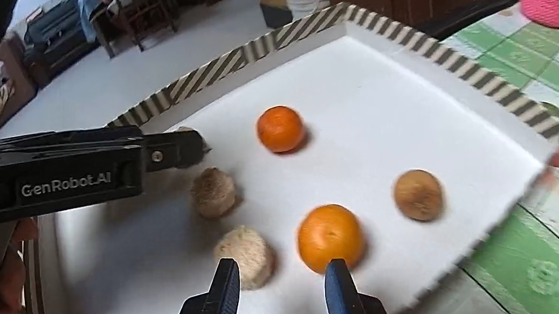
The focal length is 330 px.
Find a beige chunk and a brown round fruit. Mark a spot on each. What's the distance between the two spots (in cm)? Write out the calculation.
Beige chunk: at (242, 244), depth ~ 16.8 cm
Brown round fruit: at (419, 197), depth ~ 15.8 cm
Gap in the image plane ~ 9.3 cm
Depth gap = 16.8 - 15.8 = 1.0 cm
Total distance = sqrt(gap in the image plane**2 + depth gap**2) = sqrt(9.3**2 + 1.0**2) = 9.4 cm
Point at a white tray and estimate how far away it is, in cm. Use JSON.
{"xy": [382, 98], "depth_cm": 23.6}
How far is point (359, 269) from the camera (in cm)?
16.3
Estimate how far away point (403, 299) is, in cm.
14.8
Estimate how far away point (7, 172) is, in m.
0.081
